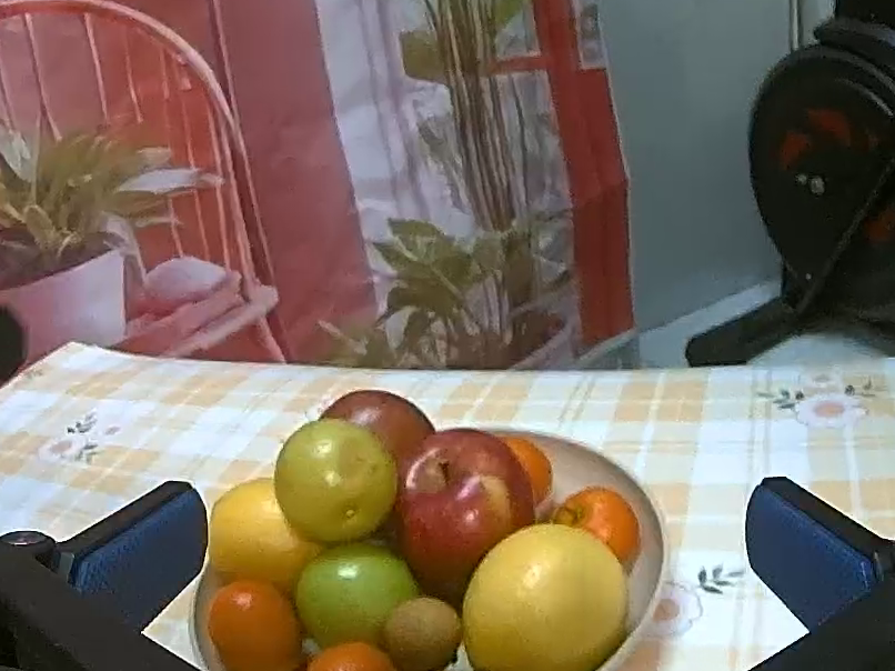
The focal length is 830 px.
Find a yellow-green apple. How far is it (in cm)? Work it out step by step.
Pixel: (334, 479)
Edges: (299, 429), (370, 536)
Apparent size = sqrt((370 - 299)^2 + (536 - 429)^2) = 128 px
Real size: about 4.8 cm
Distance = focal length * real size / apparent size = 830 * 4.8 / 128 = 31.1 cm
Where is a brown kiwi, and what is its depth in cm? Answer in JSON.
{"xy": [422, 629], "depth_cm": 26.4}
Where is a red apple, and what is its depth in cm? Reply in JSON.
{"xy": [466, 506], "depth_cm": 30.1}
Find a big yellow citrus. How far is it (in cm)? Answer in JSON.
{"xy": [545, 608], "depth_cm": 25.5}
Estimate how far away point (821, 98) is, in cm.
124.6
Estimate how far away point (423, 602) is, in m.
0.27
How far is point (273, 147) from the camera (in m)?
0.81
